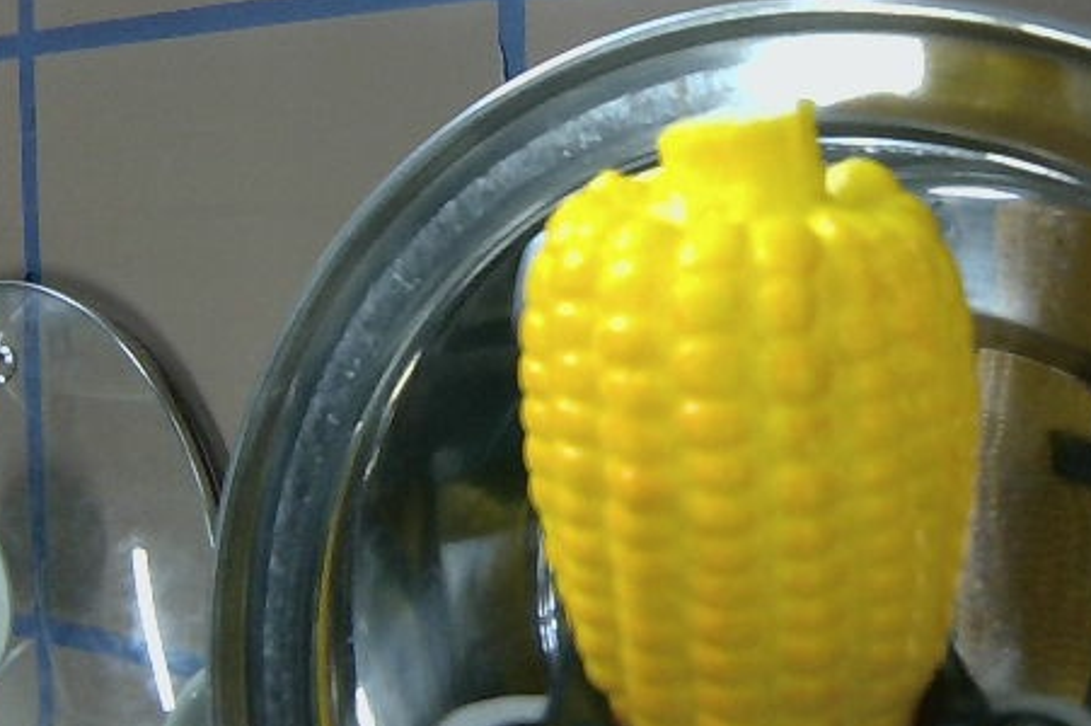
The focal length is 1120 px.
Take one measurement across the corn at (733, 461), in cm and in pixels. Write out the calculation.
Physical size ≈ 5.3 cm
Opposite edges: (526, 461), (976, 461)
Size in the image = 976 − 526 = 450 px
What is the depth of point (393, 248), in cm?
20.5
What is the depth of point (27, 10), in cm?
45.3
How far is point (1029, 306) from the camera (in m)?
0.208
